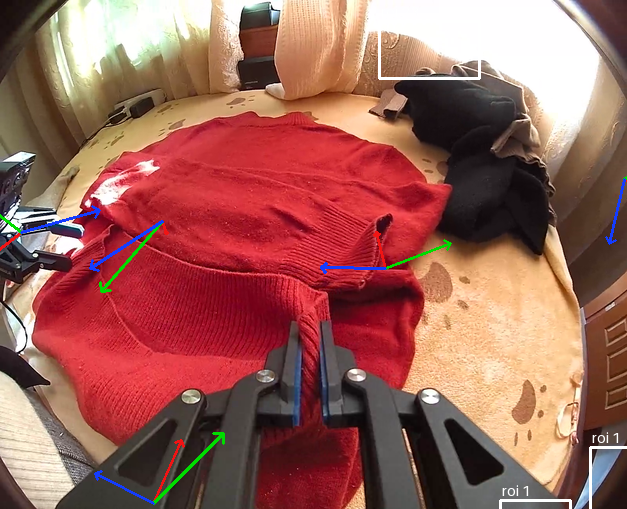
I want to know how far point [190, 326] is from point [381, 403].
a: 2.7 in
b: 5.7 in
b
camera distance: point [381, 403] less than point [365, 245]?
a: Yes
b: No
a
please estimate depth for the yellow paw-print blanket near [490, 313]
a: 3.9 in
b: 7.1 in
b
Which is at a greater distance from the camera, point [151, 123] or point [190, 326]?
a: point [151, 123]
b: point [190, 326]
a
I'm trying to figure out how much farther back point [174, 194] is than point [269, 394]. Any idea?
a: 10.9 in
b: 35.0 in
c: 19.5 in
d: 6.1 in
d
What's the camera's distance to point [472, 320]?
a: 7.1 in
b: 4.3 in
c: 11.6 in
a
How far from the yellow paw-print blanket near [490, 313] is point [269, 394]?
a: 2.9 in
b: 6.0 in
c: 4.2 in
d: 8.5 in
d
